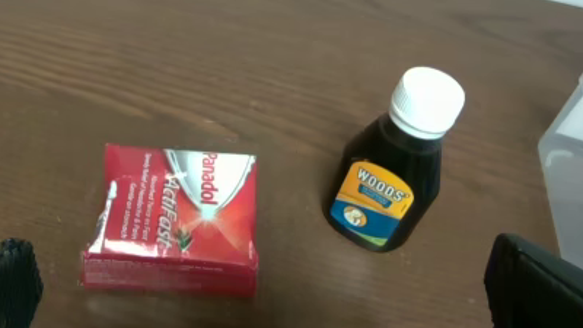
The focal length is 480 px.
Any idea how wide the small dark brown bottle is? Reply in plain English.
Maybe 0.048 meters.
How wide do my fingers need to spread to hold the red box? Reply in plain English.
Just about 0.076 meters.
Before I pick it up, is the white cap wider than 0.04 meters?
no
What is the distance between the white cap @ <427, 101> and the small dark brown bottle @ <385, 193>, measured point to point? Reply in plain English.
Approximately 0.059 meters.
